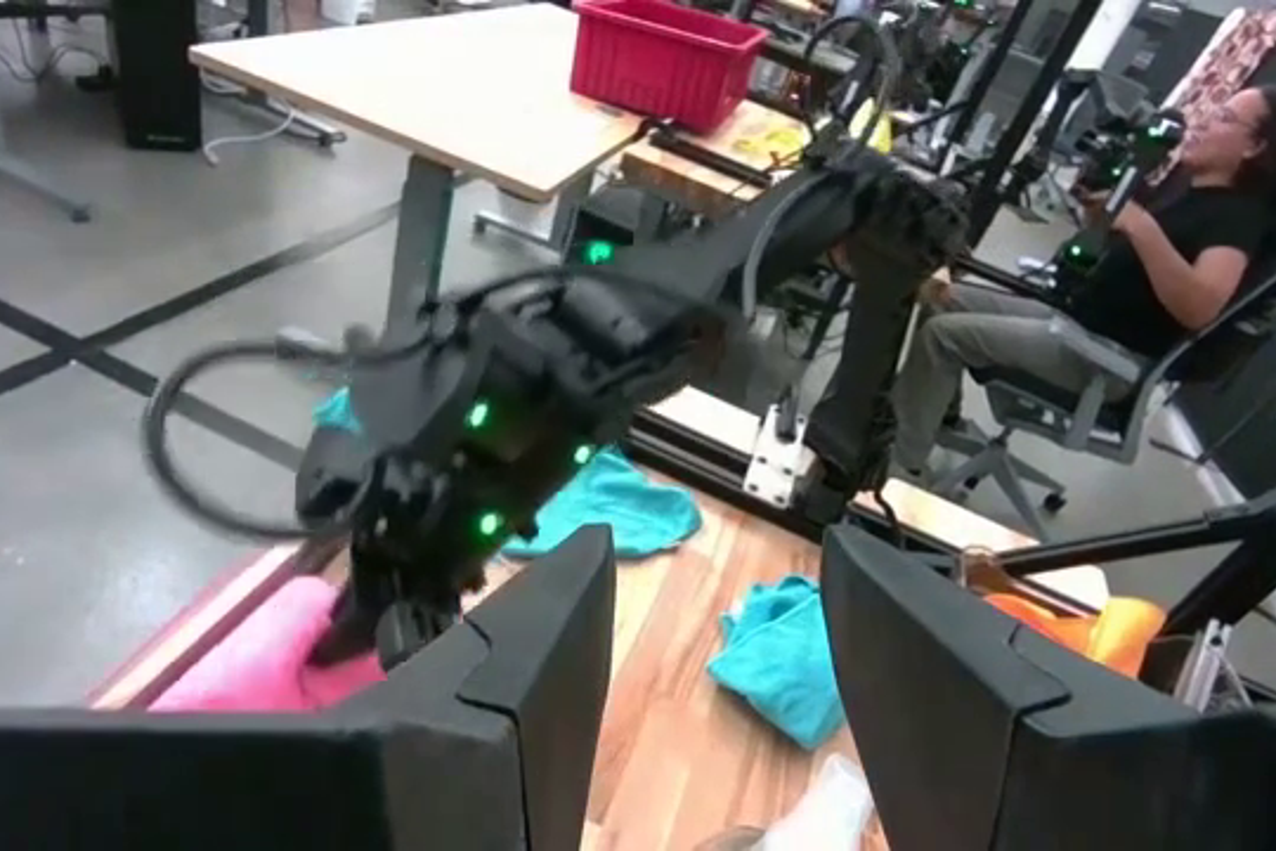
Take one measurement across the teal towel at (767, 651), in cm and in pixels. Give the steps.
True size: about 12.7 cm
Endpoints: (755, 588), (783, 732)
Size in the image = sqrt((783 - 755)^2 + (732 - 588)^2) = 147 px
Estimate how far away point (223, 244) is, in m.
2.473
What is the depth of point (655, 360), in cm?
36.9
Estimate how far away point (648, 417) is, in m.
0.859
